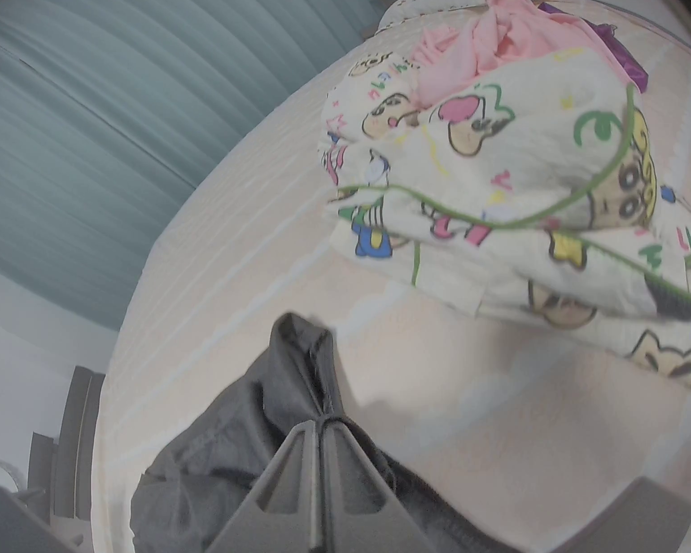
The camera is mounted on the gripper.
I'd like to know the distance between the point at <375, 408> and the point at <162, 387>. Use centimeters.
30.0
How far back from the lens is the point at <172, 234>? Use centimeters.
72.5
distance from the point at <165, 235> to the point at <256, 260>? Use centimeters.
93.4
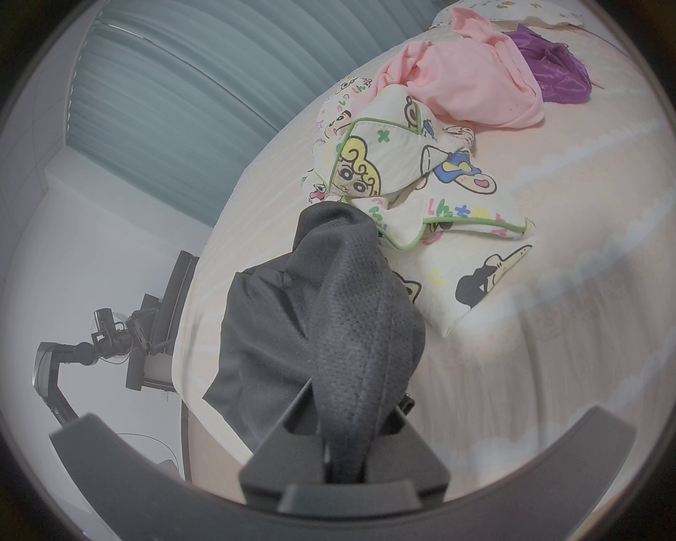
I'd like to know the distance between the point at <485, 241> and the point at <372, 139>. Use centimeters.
9.1
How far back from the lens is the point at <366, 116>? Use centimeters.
8.8
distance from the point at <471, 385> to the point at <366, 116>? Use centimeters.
16.3
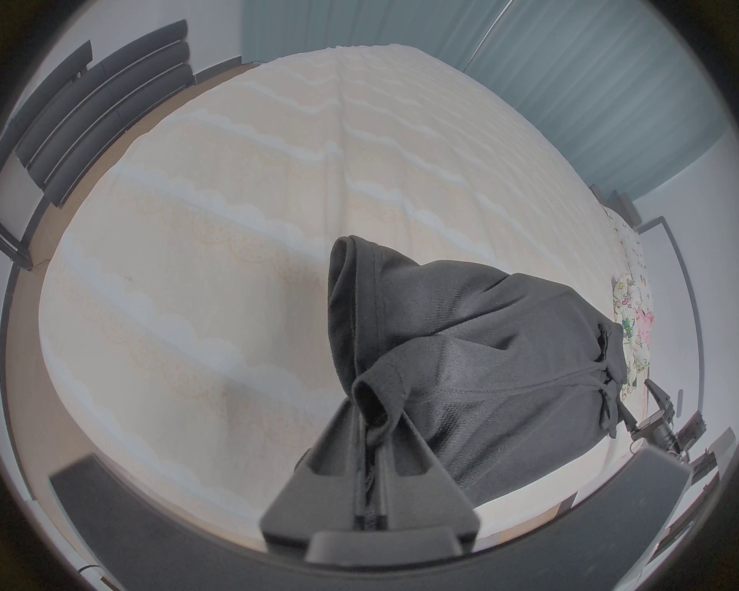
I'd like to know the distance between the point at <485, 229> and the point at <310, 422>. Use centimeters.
20.1
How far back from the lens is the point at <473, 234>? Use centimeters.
15.8
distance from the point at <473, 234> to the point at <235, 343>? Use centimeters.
18.9
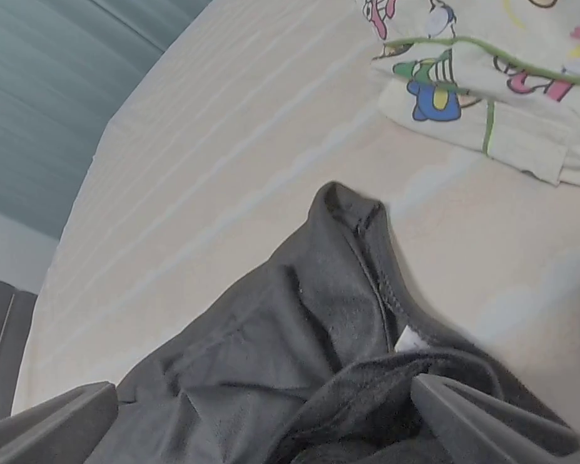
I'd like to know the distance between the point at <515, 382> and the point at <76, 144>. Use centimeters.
196.5
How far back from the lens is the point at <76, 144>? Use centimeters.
151.9
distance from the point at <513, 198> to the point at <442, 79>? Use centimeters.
6.2
